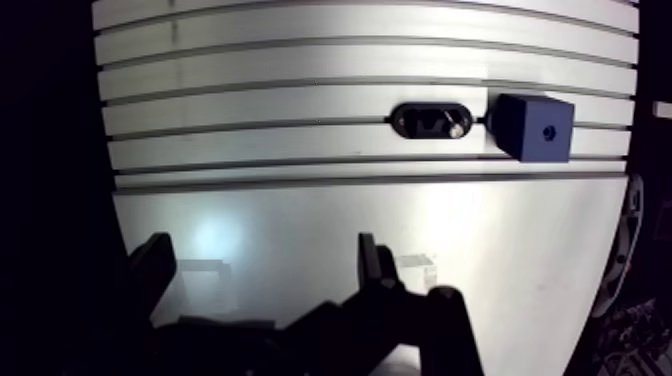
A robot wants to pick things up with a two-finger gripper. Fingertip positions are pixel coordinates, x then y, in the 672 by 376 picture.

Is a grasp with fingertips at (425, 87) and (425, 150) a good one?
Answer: Yes

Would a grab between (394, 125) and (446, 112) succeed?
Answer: No

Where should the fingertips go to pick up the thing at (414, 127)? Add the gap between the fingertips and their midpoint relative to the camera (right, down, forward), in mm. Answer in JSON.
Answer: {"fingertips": [[431, 144], [434, 93]], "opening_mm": 66, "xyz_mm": [127, -100, 466]}

